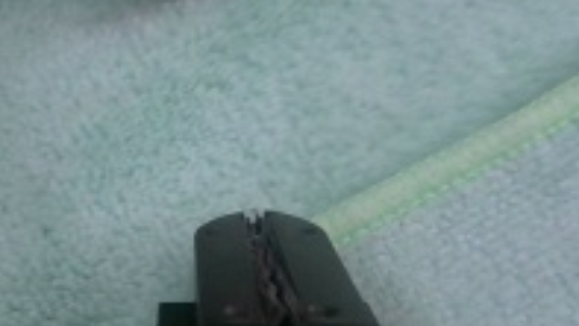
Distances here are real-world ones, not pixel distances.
line length the point at column 383, row 42 to the point at column 48, row 69 ... 0.074m.
far object the point at column 48, row 69 vs the point at column 545, row 256 ... The point at column 48, row 69.
the point at column 383, row 42 depth (from camera) ... 0.148m.
more remote of the point at column 22, row 19 and the point at column 551, row 312 ... The point at column 22, row 19.
distance from camera to the point at column 48, row 42 ... 0.141m.
depth at the point at column 362, row 10 ... 0.152m.
